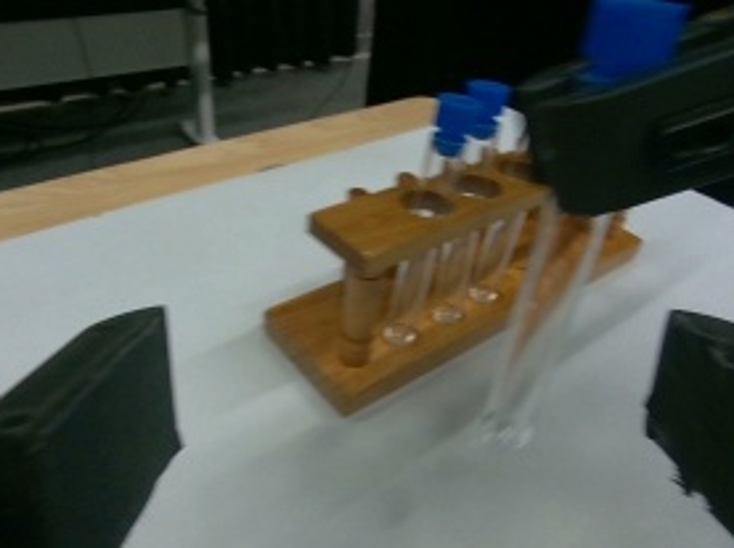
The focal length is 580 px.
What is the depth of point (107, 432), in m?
0.077
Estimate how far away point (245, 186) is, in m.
0.401
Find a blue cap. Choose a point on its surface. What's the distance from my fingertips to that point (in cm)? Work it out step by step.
Where the fingertips would meet: at (406, 356), depth ~ 11.4 cm
Blue cap: at (631, 33), depth ~ 11.3 cm
Ahead = object depth - fingertip depth = 11.3 - 11.4 = -0.1 cm
Right of the fingertips ~ 4.5 cm
Down from the fingertips ~ -6.4 cm
Straight-line distance = sqrt(ahead**2 + right**2 + down**2) = sqrt((-0.1)**2 + 4.5**2 + (-6.4)**2) = 7.8 cm
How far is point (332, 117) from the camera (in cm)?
55.8
